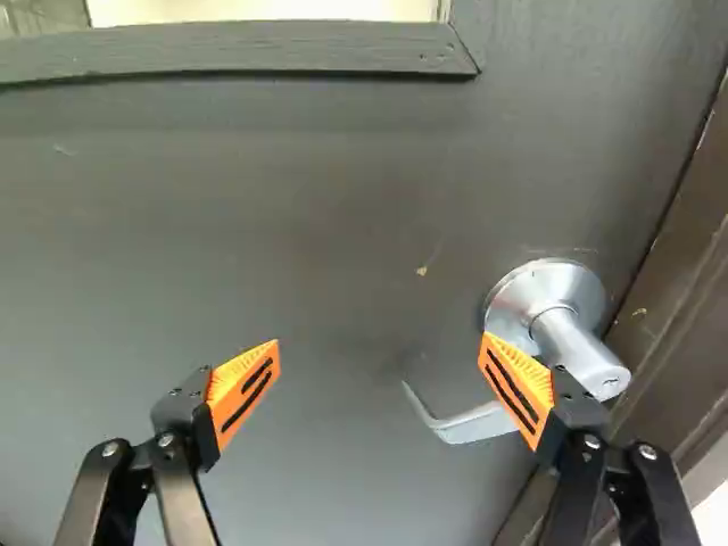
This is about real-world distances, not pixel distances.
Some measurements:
Q: how far between pixel column 110, row 234 and pixel column 373, row 89
A rough figure will do.
A: Around 0.20m, point to point.
Q: What's the depth of pixel column 444, row 371 in this frame? A rough figure will do.
A: It's 0.24m away.
Q: How far away from the viewer does pixel column 197, row 284 sit? A rough figure will do.
A: I'd say 0.20m.
Q: I'm trying to figure out how much farther back pixel column 436, row 489 is than pixel column 110, row 234. Any idea? A rough figure will do.
A: It's 0.14m deeper.
Q: Taking depth into account, what's the distance between pixel column 539, row 19 and pixel column 197, row 284? A rough figure will do.
A: ~0.26m
Q: Give the depth of pixel column 373, row 89 relative to the camera. A rough figure will do.
A: It's about 0.15m away.
Q: How far away does pixel column 539, row 19 sit from the point where this was shot? A rough figure will do.
A: I'd say 0.13m.
Q: Compute the depth of pixel column 554, row 209 in camera coordinates. A rough figure will do.
A: 0.17m from the camera.
